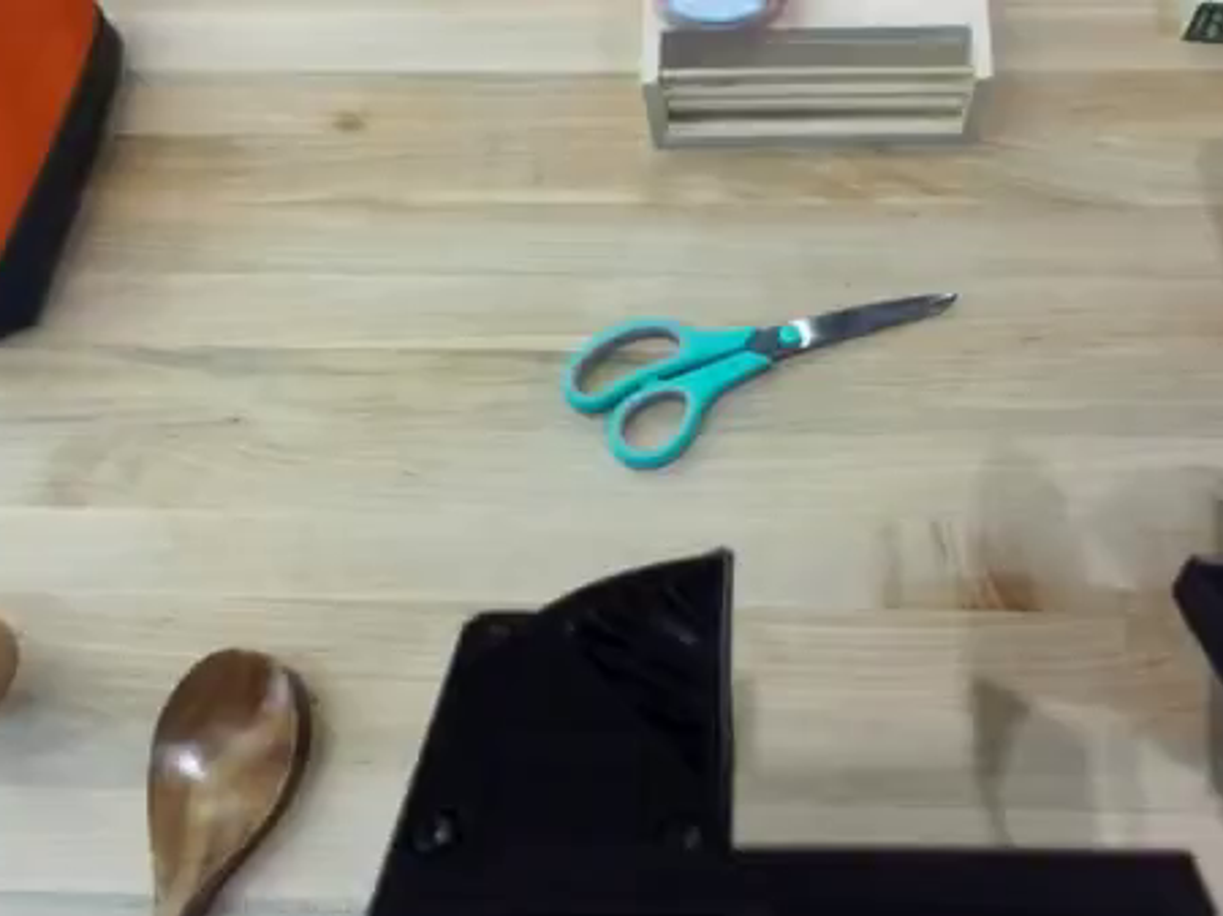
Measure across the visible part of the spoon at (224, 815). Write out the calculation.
True size ≈ 5.7 cm
Endpoints: (150, 811), (274, 818)
Size in pixels = √((274 - 150)² + (818 - 811)²) = 124 px
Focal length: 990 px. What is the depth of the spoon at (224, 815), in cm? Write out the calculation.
Depth = focal length × true size / size in pixels = 990 × 5.7 / 124 = 45.5 cm
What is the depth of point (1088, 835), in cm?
44.5
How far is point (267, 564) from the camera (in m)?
0.497
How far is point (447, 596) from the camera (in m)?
0.488
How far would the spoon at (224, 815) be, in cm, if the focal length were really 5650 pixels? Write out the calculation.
Depth = focal length × true size / size in pixels = 5650 × 5.7 / 124 = 259.7 cm
